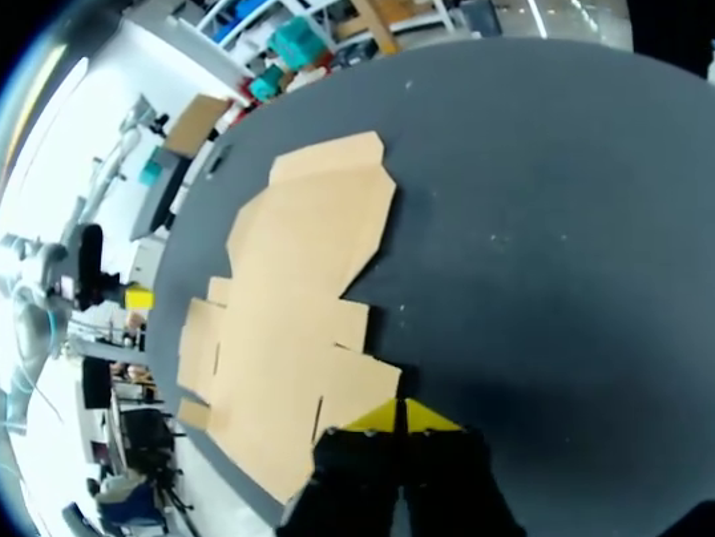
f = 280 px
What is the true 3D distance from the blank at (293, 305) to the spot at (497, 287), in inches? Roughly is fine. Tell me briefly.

Close to 7 inches.

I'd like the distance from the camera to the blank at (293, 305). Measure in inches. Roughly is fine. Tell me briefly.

The camera is 11 inches from the blank at (293, 305).

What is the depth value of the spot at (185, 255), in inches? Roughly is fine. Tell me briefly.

Close to 20 inches.

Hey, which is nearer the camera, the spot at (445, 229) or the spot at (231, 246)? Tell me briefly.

Looks like the spot at (445, 229).

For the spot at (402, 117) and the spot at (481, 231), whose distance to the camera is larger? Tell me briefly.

Farther: the spot at (402, 117)

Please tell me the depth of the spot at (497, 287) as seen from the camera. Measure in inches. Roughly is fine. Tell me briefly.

Around 7 inches.

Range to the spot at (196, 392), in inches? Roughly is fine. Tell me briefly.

That's 13 inches.

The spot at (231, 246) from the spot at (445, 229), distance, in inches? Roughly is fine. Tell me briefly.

Looks like 12 inches.

